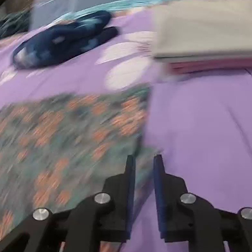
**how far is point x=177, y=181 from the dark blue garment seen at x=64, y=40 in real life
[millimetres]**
approx. 381 millimeters

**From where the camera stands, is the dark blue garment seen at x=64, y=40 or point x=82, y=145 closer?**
point x=82, y=145

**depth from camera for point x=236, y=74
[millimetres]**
approx. 206 millimeters

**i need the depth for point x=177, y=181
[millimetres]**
approx. 96 millimeters

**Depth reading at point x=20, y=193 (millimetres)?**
approx. 208 millimeters

